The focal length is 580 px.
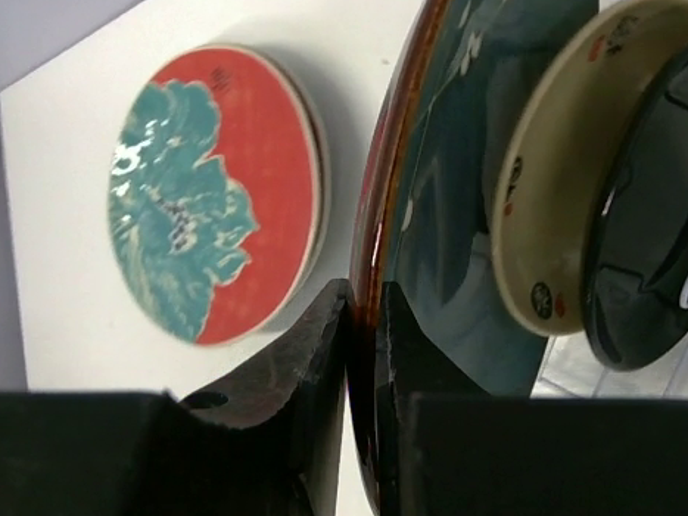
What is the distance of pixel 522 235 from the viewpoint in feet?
0.70

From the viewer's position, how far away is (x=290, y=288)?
0.38 meters

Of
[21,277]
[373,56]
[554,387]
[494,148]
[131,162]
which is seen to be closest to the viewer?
[494,148]

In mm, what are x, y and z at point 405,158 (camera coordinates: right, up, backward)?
(15, 24, -139)

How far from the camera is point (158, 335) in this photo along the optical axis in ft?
1.70

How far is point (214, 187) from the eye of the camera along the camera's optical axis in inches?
16.77

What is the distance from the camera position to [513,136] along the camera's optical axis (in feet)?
0.66

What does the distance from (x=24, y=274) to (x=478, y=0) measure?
61.8 centimetres

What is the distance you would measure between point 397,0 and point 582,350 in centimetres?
25.2

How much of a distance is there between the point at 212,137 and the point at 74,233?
0.794ft

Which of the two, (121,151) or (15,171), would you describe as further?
(15,171)

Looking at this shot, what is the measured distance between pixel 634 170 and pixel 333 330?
0.423 feet

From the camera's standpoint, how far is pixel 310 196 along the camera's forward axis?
1.202 ft

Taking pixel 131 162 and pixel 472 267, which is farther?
pixel 131 162

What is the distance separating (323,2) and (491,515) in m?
0.43

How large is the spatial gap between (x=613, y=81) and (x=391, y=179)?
0.12m

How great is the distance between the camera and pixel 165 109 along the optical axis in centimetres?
44.3

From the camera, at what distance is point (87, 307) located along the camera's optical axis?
0.57 metres

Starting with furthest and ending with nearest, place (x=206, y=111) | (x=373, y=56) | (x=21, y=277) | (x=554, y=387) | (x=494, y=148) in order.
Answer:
(x=21, y=277), (x=206, y=111), (x=373, y=56), (x=554, y=387), (x=494, y=148)

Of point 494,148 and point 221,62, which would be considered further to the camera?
point 221,62

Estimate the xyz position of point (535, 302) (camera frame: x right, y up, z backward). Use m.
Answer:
(0.075, -0.018, -0.224)

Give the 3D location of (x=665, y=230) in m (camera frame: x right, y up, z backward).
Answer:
(0.120, 0.010, -0.206)

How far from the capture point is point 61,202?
23.44 inches
